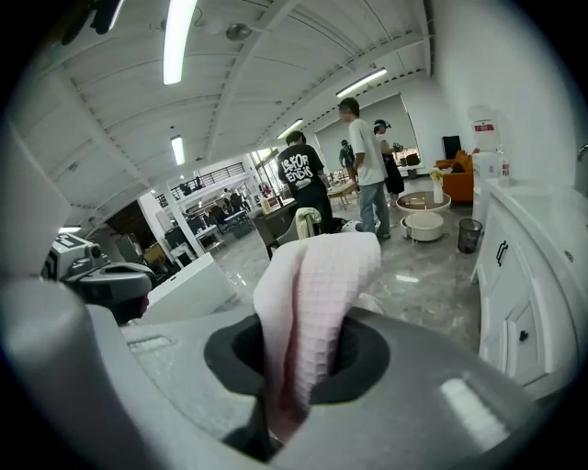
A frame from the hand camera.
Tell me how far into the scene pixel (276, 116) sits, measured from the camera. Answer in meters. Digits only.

3.27

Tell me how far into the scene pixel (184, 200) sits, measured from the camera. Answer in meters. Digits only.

4.27

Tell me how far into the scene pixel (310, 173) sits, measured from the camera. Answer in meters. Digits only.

1.43

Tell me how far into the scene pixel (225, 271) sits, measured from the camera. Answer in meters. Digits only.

2.70

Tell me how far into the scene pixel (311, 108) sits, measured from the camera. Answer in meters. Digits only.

3.53

